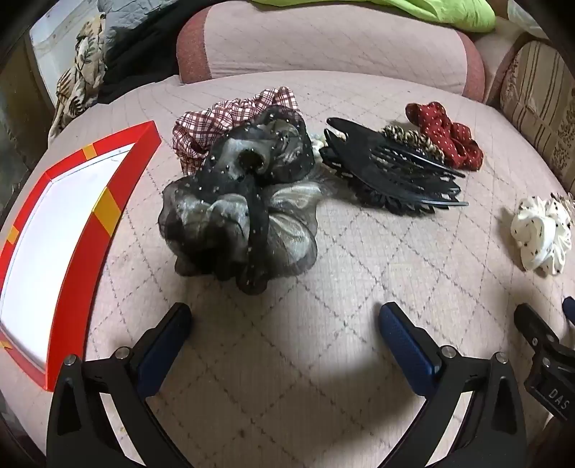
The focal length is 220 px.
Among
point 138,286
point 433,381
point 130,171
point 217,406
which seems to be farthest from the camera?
point 130,171

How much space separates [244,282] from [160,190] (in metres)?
0.11

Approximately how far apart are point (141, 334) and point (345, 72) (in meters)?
0.52

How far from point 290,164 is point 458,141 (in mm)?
193

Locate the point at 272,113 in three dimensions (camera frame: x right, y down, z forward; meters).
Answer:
(-0.007, -0.063, 0.098)

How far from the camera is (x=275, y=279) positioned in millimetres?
109

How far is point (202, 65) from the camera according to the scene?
0.34 meters

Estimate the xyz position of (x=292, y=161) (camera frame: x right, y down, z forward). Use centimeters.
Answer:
(0.3, -3.7, 9.8)

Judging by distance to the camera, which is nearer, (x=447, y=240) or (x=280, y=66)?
(x=447, y=240)

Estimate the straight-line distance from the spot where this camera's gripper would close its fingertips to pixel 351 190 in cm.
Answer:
8.7

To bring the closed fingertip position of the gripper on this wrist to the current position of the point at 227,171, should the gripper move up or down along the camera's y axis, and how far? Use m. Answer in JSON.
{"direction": "up", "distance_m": 0.063}

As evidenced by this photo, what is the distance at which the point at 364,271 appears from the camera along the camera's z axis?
11.3 centimetres

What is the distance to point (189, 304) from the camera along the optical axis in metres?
0.10

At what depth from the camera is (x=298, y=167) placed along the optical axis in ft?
0.33

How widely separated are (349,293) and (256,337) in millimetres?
50

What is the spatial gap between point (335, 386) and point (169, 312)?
79 mm

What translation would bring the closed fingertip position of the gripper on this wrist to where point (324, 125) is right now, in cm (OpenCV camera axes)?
(4.1, -15.8, 8.0)

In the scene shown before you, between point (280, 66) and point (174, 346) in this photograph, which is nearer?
point (174, 346)

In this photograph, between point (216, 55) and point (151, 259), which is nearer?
point (151, 259)

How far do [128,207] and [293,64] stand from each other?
422mm

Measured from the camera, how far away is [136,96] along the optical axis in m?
0.35

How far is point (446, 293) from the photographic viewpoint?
102 mm

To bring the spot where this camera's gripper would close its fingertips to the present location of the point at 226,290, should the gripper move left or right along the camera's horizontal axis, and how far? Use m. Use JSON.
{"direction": "left", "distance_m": 0.030}

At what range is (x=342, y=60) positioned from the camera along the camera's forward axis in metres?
0.34

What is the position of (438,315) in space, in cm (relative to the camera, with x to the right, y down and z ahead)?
(8.3, 4.1, 9.5)

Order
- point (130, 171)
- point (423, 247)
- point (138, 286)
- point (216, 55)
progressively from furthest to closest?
point (216, 55), point (130, 171), point (423, 247), point (138, 286)

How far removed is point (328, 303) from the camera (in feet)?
0.34
